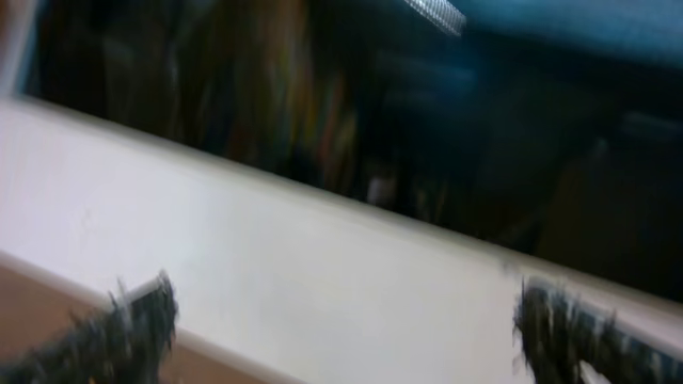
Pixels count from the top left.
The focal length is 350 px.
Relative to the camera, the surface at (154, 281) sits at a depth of 0.762 meters.
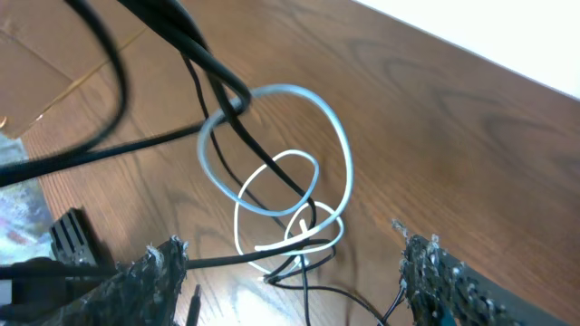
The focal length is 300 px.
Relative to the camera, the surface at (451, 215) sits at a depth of 0.423 meters.
